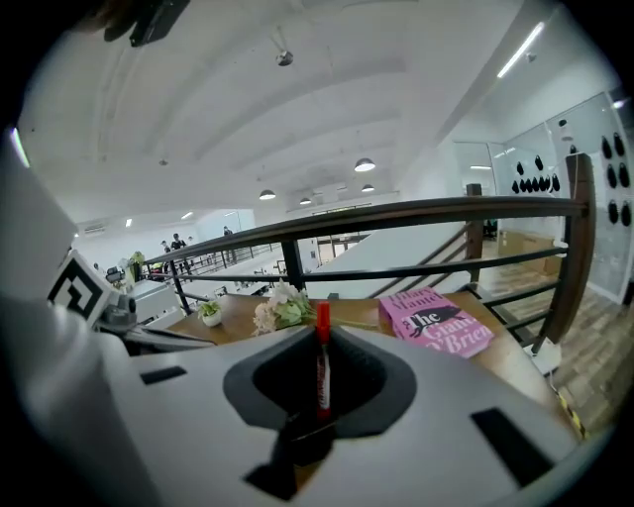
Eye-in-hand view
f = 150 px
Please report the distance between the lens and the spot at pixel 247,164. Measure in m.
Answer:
3.876 m.
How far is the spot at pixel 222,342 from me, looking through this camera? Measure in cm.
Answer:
32.0 cm.
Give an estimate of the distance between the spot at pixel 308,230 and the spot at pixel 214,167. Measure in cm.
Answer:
485.1 cm.
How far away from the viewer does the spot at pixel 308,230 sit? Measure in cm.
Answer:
52.8 cm.
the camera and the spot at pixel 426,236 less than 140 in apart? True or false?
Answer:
True.
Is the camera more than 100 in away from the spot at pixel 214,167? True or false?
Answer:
True.
